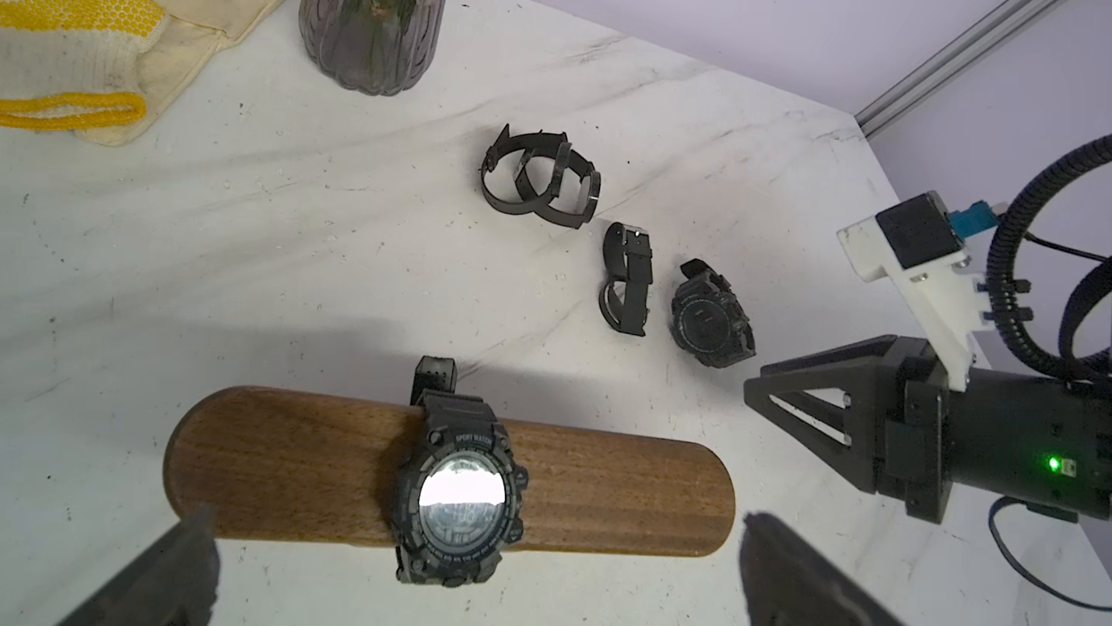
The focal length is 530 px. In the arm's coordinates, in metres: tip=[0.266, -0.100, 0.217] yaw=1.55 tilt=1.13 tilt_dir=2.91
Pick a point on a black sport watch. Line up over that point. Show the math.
Black sport watch: at (458, 501)
Where the gripper would land: (310, 605)
Error right in the image ≈ 0.033 m
Error up in the image ≈ 0.027 m
Image right, in the arm's axes = (cos(yaw), sin(yaw)) = (cos(1.55), sin(1.55)) = (0.021, 1.000)
Image up, in the arm's axes = (-sin(yaw), cos(yaw)) = (-1.000, 0.021)
Move = error right × image right + error up × image up = 0.033 × (0.021, 1.000) + 0.027 × (-1.000, 0.021) = (-0.026, 0.034) m
Target = tip + move = (0.266, -0.100) + (-0.026, 0.034) = (0.240, -0.066) m
Length of the move = √((-0.026)² + 0.034²) = 0.043 m
Lined up already (within 0.02 m)? 0.043 ≥ 0.02, so no
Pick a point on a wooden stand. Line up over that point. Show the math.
Wooden stand: at (292, 459)
Where the gripper would land: (310, 605)
Error right in the image ≈ -0.027 m
Error up in the image ≈ 0.037 m
Image right, in the arm's axes = (cos(yaw), sin(yaw)) = (cos(1.55), sin(1.55)) = (0.021, 1.000)
Image up, in the arm's axes = (-sin(yaw), cos(yaw)) = (-1.000, 0.021)
Move = error right × image right + error up × image up = -0.027 × (0.021, 1.000) + 0.037 × (-1.000, 0.021) = (-0.038, -0.026) m
Target = tip + move = (0.266, -0.100) + (-0.038, -0.026) = (0.228, -0.126) m
Length of the move = √((-0.038)² + (-0.026)²) = 0.046 m
Lined up already (within 0.02 m)? 0.046 ≥ 0.02, so no
